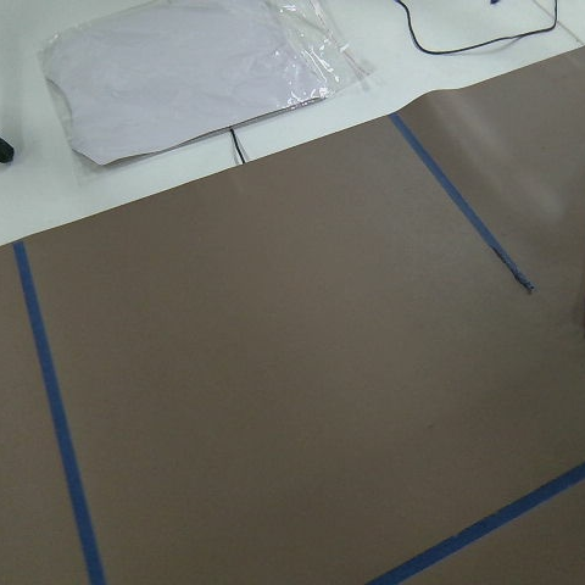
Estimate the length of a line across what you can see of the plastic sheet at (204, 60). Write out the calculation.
Real span: about 40.0 cm
Endpoints: (67, 104), (326, 22)
Apparent span = sqrt((326 - 67)^2 + (104 - 22)^2) = 272 px
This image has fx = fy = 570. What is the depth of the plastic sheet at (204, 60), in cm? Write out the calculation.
Distance from the camera = focal length * real span / apparent span = 570 * 40.0 / 272 = 83.8 cm
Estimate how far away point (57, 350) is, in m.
0.474
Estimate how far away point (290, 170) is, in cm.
58.1
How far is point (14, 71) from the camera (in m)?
0.805
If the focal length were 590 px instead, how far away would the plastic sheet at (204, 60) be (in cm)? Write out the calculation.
Distance from the camera = focal length * real span / apparent span = 590 * 40.0 / 272 = 86.8 cm
